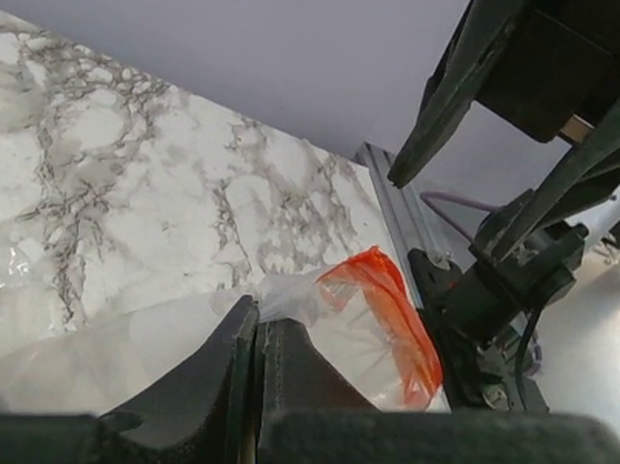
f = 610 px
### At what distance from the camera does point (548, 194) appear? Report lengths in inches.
8.3 inches.

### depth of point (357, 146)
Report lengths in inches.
31.7 inches.

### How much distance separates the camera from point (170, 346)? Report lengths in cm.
39.8 centimetres.

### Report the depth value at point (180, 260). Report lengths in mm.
466 millimetres.

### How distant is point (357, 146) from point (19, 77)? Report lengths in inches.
16.7 inches.

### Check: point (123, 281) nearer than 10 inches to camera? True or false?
False.

